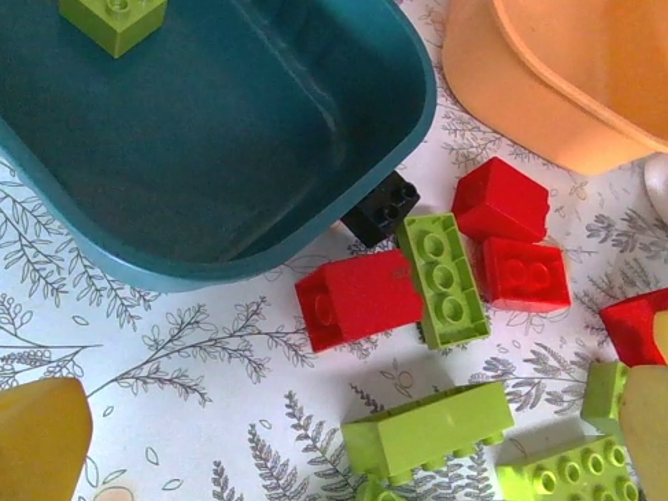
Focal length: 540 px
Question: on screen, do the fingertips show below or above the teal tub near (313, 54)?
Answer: The fingertips appear below the teal tub near (313, 54) in the 2D image.

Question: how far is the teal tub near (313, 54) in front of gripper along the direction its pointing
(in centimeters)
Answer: Roughly 20.7 cm ahead of the tips.

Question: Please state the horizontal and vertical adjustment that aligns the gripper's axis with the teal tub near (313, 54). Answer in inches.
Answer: The gripper should go 0.7 in to the left and 0.9 in up.

